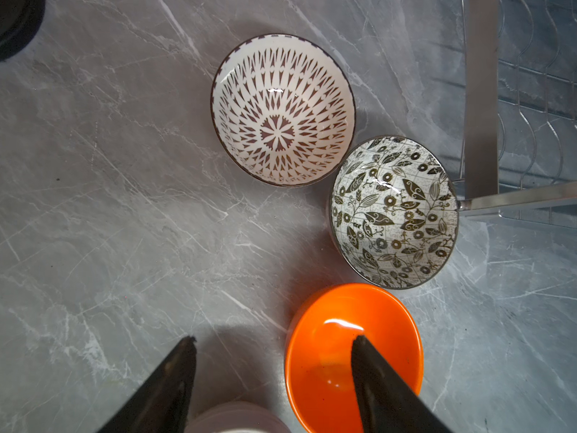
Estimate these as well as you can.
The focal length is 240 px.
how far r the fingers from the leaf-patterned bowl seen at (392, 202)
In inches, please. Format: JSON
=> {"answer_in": 7.8}
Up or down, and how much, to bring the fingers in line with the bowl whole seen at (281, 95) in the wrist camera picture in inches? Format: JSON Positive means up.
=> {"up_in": 3.0}
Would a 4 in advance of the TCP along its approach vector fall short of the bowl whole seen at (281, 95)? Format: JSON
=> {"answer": true}
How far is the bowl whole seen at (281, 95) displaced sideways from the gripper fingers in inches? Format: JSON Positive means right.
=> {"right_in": 0.2}
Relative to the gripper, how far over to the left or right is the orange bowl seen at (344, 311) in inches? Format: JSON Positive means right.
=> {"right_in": 2.3}
